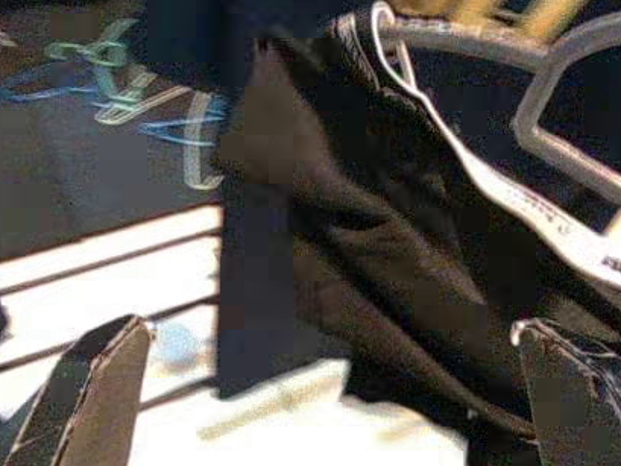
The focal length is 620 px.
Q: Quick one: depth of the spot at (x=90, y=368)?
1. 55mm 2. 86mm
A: 2
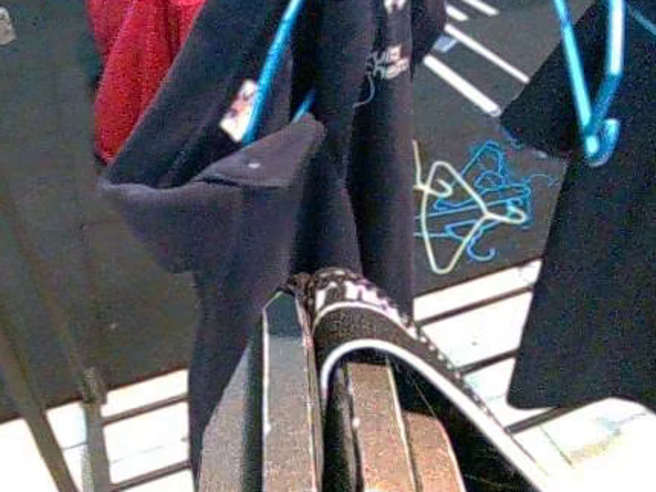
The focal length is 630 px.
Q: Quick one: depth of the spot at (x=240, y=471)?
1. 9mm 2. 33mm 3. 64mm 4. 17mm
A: 3
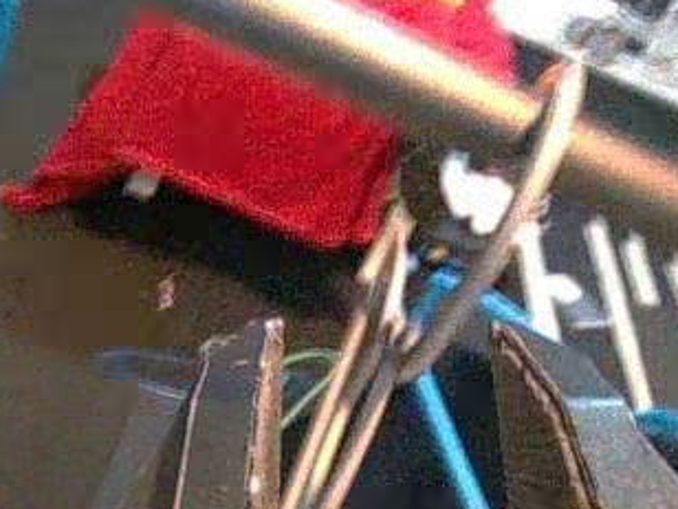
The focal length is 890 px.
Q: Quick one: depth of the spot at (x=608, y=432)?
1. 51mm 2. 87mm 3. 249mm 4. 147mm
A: 2
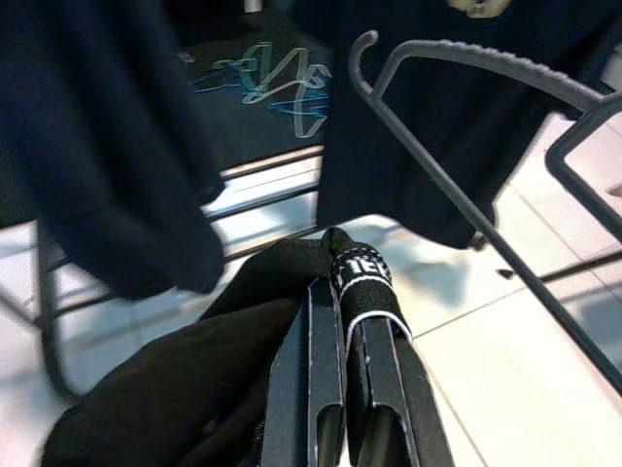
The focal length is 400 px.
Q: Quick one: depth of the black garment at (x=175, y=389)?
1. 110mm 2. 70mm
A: 1
